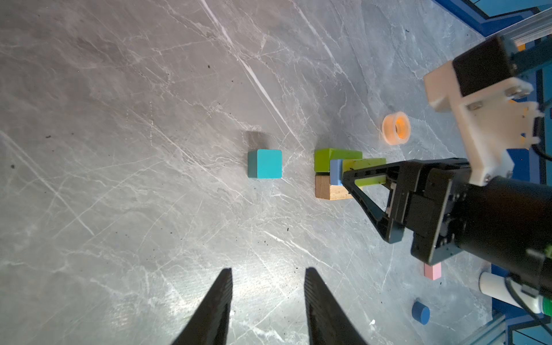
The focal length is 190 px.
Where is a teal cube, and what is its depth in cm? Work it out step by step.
Position in the image: (266, 164)
Edges: (264, 149), (264, 178)
Apparent size = 178 − 149 = 29 px
Real size ≈ 3.0 cm
Distance = focal length × real size / apparent size = 190 × 3.0 / 29 = 19.7 cm
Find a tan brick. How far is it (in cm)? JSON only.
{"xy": [328, 191], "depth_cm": 24.8}
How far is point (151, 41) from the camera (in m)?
0.192
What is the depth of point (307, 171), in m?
0.268
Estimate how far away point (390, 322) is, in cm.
33.6
